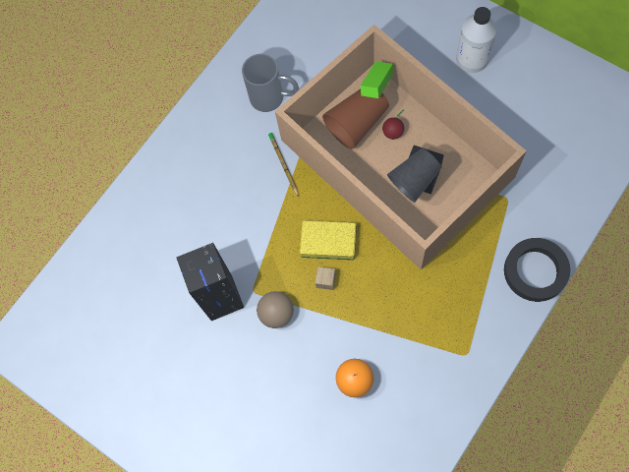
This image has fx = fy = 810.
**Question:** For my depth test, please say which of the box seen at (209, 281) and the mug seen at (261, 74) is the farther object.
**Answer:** the mug

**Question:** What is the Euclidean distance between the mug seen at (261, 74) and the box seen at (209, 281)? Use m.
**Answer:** 0.51 m

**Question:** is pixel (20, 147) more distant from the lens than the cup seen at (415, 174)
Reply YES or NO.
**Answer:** YES

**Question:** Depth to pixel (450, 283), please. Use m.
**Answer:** 1.48 m

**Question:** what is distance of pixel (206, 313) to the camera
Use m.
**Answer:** 1.44 m

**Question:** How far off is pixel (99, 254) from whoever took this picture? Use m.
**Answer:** 1.55 m

